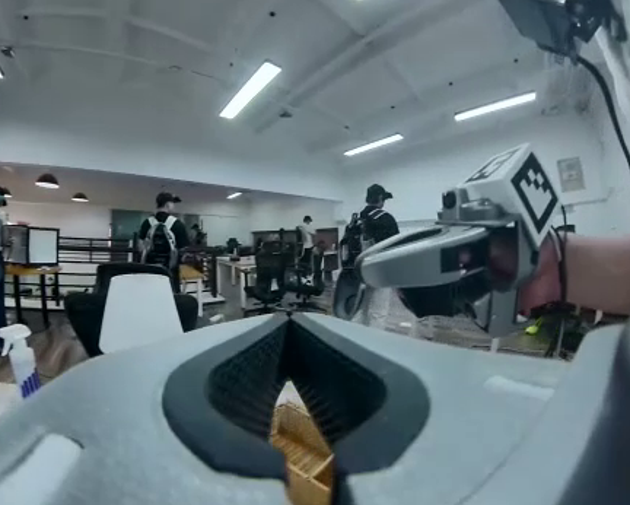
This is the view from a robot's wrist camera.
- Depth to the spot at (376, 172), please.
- ~495.1 cm
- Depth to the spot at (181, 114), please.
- ~288.7 cm
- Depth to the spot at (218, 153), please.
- ~344.8 cm
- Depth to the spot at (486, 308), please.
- ~16.9 cm
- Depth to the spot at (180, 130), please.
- ~292.7 cm
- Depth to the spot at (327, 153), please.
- ~532.1 cm
